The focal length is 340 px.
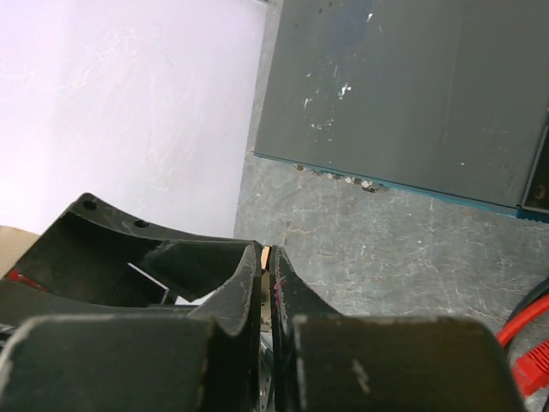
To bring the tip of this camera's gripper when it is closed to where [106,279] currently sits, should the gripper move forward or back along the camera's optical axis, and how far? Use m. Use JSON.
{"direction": "forward", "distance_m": 0.055}

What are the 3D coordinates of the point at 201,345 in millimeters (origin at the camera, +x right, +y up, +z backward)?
(-7, -14, -33)

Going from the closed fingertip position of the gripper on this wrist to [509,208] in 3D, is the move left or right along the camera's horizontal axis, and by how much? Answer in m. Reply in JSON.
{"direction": "right", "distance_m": 0.121}

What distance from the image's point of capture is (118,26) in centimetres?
71.3

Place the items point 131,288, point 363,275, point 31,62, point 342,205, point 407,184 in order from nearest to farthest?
1. point 131,288
2. point 407,184
3. point 363,275
4. point 342,205
5. point 31,62

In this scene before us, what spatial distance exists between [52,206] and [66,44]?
1.101 ft

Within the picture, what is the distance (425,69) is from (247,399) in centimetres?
24.2

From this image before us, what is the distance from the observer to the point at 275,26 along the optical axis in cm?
69.5

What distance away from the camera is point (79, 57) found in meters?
0.691

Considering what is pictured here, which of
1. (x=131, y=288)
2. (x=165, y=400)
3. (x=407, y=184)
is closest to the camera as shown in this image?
(x=165, y=400)

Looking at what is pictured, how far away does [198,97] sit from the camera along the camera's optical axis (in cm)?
78.5

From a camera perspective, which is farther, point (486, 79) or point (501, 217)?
point (501, 217)

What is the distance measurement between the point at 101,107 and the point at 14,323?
2.230ft

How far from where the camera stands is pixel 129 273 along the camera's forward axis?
21.6 centimetres

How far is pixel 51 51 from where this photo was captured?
2.208 feet

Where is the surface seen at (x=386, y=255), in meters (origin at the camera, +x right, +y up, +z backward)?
(0.103, -0.044, -0.304)

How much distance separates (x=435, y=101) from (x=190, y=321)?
0.235 metres

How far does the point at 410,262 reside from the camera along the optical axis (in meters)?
0.277

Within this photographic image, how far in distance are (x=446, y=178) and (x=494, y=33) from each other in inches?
3.34

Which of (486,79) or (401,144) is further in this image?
(401,144)

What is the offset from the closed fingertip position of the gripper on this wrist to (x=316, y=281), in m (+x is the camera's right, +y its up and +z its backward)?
(0.055, -0.069, -0.257)

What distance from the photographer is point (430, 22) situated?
236 mm

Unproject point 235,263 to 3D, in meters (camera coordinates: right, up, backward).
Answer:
(-0.023, -0.035, -0.207)

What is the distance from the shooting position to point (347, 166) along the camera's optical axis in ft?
1.001

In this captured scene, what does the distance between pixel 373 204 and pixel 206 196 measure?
548mm

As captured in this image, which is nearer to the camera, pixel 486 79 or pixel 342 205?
pixel 486 79

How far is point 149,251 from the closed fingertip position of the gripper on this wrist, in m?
0.094
